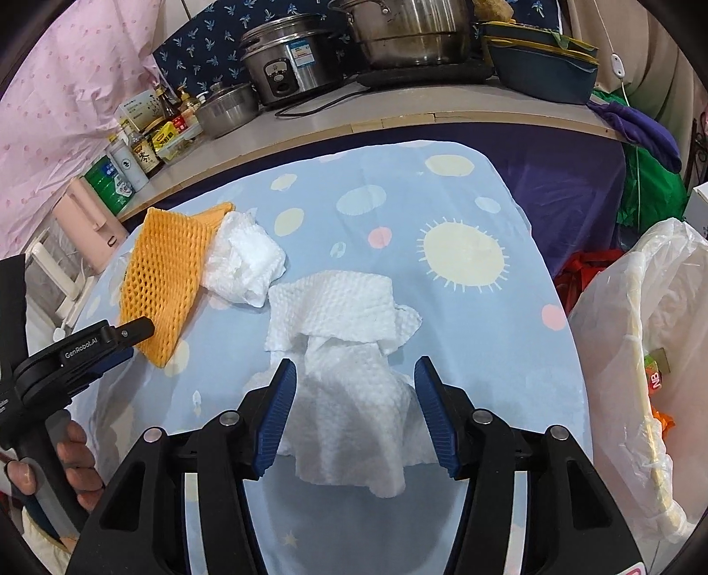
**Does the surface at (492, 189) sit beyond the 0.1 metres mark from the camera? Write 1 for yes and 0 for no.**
1

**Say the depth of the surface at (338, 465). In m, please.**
~0.101 metres

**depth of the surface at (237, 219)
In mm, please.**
~229 millimetres

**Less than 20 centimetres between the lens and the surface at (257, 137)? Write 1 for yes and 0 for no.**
0

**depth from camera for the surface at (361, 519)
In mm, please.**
~100 millimetres

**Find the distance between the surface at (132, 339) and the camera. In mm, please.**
~157 millimetres

